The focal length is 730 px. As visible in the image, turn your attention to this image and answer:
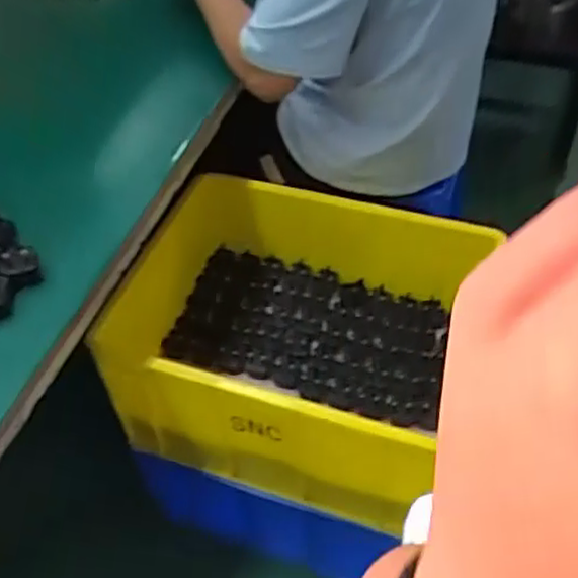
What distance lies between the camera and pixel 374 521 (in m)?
1.109

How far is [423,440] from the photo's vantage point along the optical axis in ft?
2.933

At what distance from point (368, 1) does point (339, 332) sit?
1.738 ft

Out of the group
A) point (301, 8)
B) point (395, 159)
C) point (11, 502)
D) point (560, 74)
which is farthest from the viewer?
point (560, 74)

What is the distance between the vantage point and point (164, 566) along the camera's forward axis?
121.2cm

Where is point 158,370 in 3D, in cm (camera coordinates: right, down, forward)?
(-18.6, 11.7, 102.8)

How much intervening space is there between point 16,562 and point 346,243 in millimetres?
752

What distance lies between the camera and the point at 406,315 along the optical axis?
48.51 inches

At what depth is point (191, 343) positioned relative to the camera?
1238 mm

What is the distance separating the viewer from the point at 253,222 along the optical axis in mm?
1276

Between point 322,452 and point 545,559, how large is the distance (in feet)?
3.017

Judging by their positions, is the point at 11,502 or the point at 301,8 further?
the point at 11,502

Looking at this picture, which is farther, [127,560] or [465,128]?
[465,128]

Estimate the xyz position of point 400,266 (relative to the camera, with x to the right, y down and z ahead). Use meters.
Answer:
(0.189, -0.037, 1.251)

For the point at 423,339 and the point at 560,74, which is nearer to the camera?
the point at 423,339

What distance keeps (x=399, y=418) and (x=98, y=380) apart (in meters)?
0.460

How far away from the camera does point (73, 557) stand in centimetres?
117.0

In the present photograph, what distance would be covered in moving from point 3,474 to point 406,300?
2.336 ft

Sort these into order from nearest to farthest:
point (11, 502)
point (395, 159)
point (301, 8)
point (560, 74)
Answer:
point (301, 8) → point (11, 502) → point (395, 159) → point (560, 74)

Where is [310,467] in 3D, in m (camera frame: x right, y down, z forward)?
(0.032, 0.264, 1.076)

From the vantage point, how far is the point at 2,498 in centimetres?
111.1

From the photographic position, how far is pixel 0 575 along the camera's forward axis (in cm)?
114.3

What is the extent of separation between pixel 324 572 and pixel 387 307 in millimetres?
462
